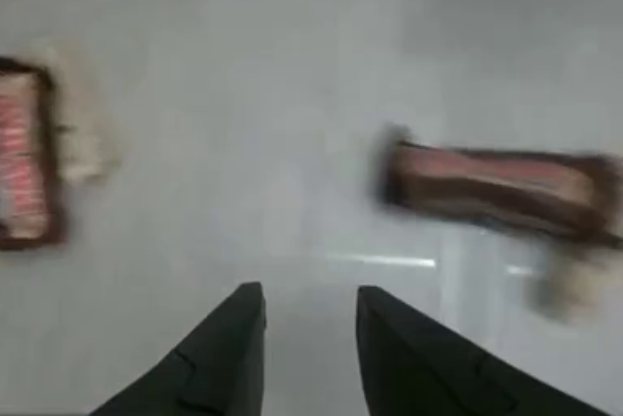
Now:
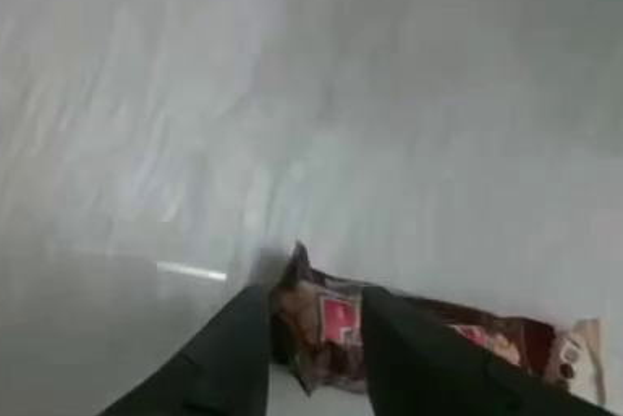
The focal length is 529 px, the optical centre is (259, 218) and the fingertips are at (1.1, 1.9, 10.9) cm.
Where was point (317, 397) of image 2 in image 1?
[443, 224]
